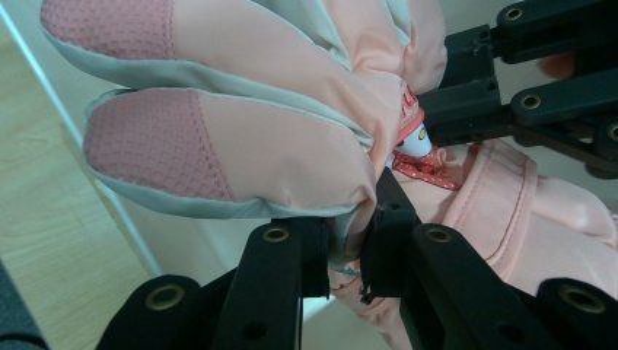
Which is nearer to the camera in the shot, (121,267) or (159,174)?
(159,174)

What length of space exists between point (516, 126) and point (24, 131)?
1.016 feet

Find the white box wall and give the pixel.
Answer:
[166,236]

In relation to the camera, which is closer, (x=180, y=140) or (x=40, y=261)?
(x=180, y=140)

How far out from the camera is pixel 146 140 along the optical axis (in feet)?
0.228

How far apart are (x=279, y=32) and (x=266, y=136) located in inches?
0.98

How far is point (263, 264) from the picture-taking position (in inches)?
2.52

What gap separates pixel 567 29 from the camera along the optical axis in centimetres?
10.9

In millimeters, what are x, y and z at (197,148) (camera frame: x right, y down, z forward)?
(-25, -6, 72)

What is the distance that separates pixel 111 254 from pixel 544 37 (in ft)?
0.889

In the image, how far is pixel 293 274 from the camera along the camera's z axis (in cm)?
6.1

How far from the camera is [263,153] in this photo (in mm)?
75

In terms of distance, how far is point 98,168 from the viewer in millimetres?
67

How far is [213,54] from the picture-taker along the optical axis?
0.071 m

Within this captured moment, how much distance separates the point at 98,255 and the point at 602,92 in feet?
0.907

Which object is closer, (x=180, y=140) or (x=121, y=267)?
(x=180, y=140)

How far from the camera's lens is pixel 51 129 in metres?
0.237

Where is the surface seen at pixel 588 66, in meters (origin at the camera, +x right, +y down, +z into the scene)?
(0.098, -0.038, 0.110)
